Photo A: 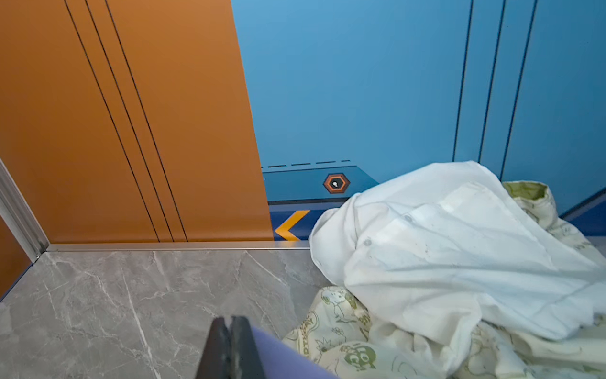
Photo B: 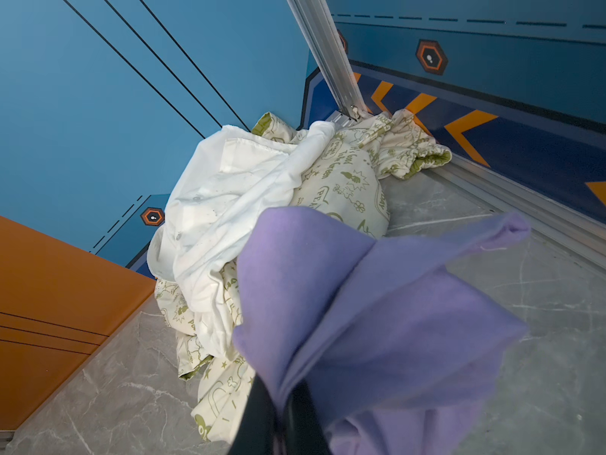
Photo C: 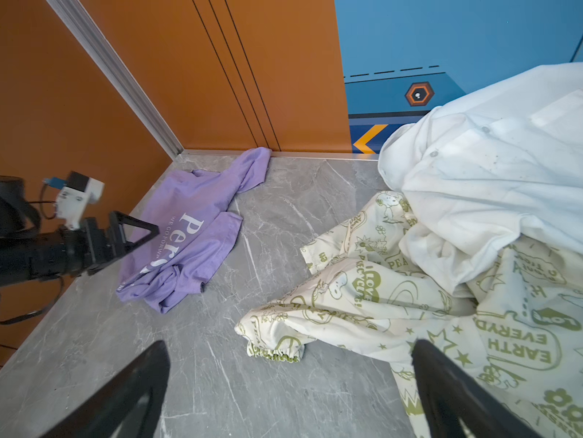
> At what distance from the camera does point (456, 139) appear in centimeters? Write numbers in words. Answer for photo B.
thirty-nine centimetres
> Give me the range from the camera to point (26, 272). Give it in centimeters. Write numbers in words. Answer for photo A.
sixty-four centimetres
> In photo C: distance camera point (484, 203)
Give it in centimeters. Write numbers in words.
twenty-seven centimetres
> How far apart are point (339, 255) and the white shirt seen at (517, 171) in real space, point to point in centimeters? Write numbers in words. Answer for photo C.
twenty-six centimetres
